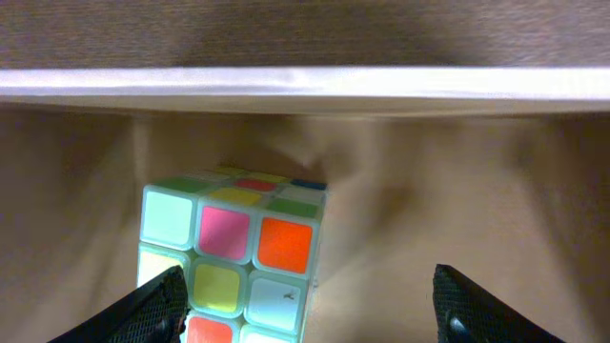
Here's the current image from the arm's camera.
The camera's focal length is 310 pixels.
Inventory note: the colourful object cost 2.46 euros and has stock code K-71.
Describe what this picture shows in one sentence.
A colourful puzzle cube sits on a brownish surface beyond a pale horizontal edge, with dark gripper fingertips at the bottom left and bottom right.
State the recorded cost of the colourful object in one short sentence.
The colourful object cost 2.46 euros.
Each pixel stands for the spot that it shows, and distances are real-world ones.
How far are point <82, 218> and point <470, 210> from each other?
approx. 7.9 in
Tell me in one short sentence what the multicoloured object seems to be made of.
It seems to be made of plastic.
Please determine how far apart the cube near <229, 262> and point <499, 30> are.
approx. 5.5 in
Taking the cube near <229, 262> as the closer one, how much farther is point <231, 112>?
approx. 1.9 in
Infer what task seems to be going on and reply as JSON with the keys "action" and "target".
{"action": "reaching in, perhaps to grasp", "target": "puzzle cube"}
